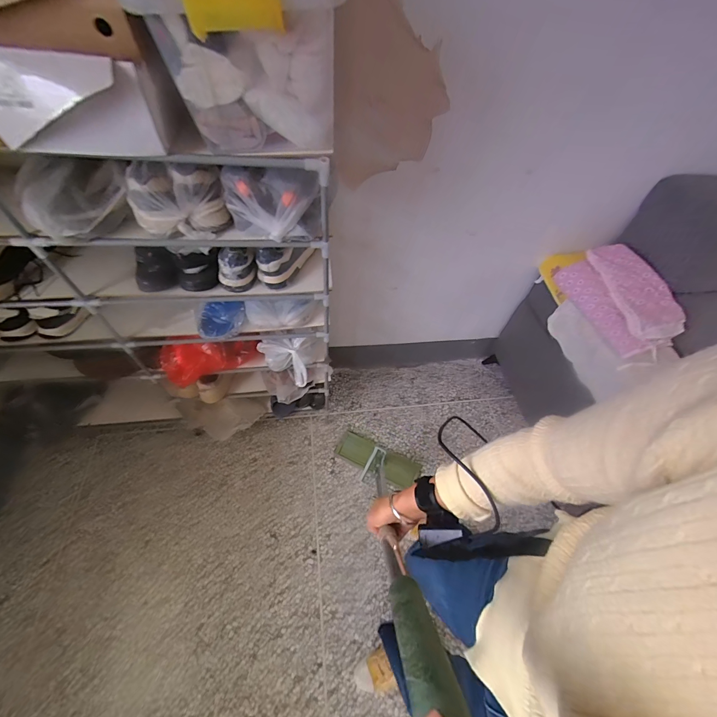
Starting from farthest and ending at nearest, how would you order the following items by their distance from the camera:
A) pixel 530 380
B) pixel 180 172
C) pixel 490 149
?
pixel 530 380 → pixel 490 149 → pixel 180 172

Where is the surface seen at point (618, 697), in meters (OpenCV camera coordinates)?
(0.137, 0.179, 0.169)

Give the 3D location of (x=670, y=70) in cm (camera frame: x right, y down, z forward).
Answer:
(62.7, -57.8, 64.5)

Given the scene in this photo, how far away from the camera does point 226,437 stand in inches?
49.62

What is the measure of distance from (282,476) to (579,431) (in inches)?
48.38

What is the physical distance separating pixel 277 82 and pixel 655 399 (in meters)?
0.545

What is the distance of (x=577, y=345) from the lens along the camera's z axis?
44.00 inches

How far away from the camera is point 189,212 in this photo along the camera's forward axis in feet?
1.940

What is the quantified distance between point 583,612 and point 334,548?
3.789 ft

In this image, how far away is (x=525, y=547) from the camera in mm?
392

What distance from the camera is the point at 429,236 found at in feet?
3.507

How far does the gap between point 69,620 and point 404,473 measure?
1205 mm

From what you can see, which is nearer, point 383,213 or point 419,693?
point 419,693

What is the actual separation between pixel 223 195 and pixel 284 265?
7.86 inches

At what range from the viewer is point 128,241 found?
626 mm

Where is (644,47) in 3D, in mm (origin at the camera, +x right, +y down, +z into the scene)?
(482, -523, 540)

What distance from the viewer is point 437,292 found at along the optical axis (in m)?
1.330

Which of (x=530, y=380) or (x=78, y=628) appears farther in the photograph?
(x=530, y=380)

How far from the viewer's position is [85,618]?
102.0 cm

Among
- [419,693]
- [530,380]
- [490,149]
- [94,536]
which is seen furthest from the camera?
[530,380]

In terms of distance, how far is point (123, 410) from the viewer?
4.184ft

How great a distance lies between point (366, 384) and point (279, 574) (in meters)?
0.851

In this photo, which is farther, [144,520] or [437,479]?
[144,520]
